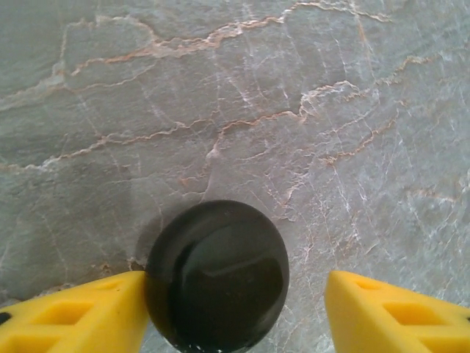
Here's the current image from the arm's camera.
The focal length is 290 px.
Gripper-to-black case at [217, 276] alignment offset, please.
Left 0.5 cm, up 1.0 cm.
